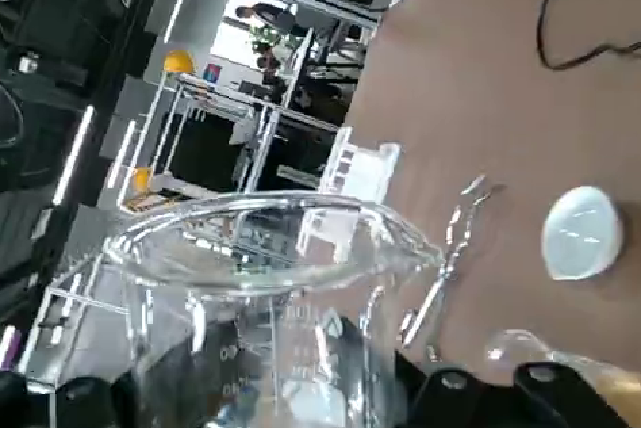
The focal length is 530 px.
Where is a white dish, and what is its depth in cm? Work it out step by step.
Position in the image: (580, 239)
Opposite edges: (582, 187), (582, 278)
Apparent size = 278 − 187 = 91 px
Actual size ≈ 6.3 cm
Distance = focal length × actual size ÷ apparent size = 530 × 6.3 ÷ 91 = 36.7 cm
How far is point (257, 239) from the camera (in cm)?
15.9
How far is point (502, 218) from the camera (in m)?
0.505
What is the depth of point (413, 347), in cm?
59.1
